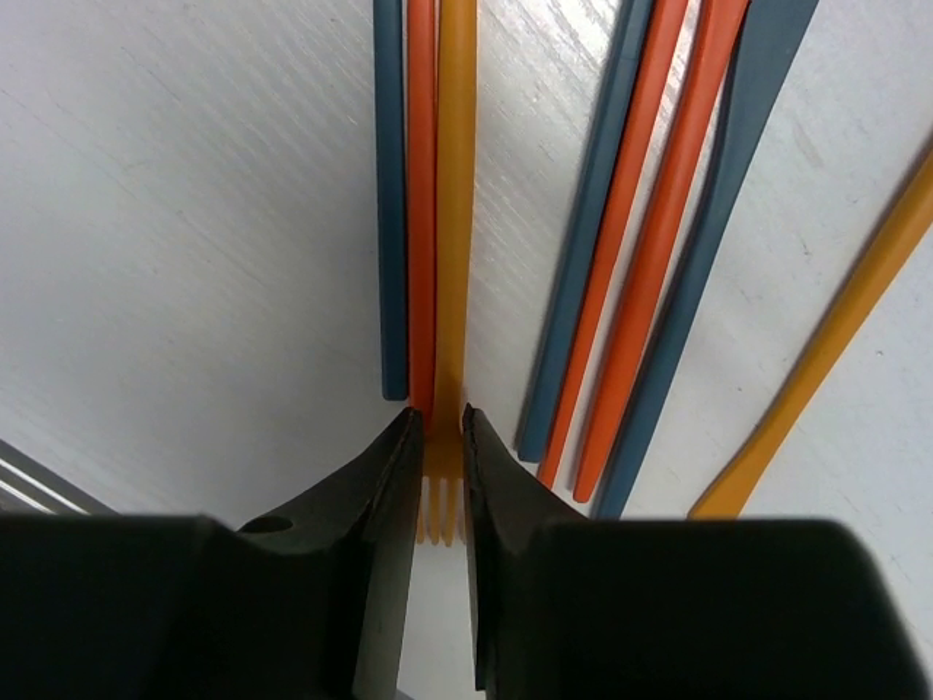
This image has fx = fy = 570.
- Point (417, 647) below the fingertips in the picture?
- Yep
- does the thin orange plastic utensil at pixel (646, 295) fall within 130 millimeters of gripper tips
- Yep
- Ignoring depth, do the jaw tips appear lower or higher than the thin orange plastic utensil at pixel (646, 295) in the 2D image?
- Lower
